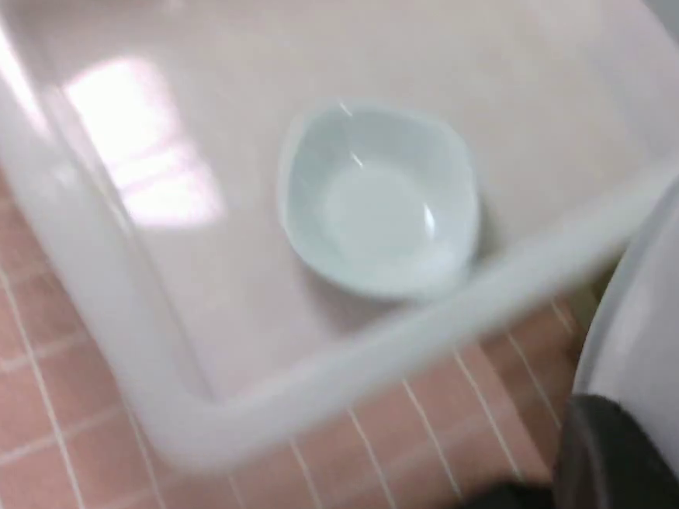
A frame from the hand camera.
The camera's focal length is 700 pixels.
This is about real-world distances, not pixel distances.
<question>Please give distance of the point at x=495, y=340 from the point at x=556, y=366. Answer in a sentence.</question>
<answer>I get 1.6 inches.</answer>
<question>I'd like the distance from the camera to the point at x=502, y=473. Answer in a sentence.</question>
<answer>Its depth is about 16.1 inches.</answer>
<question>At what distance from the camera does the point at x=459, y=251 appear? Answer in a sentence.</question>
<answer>It's about 16.6 inches away.</answer>
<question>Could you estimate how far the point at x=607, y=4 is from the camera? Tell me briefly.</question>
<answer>Close to 21.6 inches.</answer>
